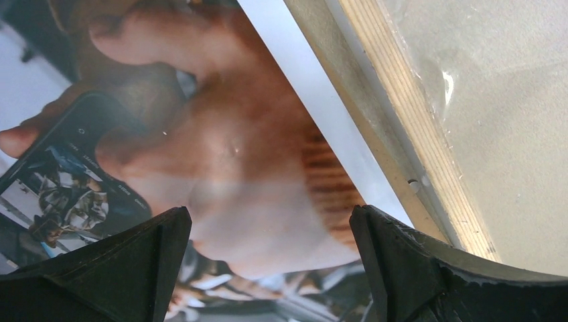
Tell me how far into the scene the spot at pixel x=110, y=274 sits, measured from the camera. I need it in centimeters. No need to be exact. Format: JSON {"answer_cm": 8}
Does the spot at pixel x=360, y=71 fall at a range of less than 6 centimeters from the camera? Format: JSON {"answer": false}
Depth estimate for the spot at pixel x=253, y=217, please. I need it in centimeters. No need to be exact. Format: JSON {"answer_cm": 16}
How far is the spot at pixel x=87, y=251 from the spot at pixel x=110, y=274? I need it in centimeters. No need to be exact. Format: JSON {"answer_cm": 1}
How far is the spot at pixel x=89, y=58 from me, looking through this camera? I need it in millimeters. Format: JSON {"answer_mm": 125}
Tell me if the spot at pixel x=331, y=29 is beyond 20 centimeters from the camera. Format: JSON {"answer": false}
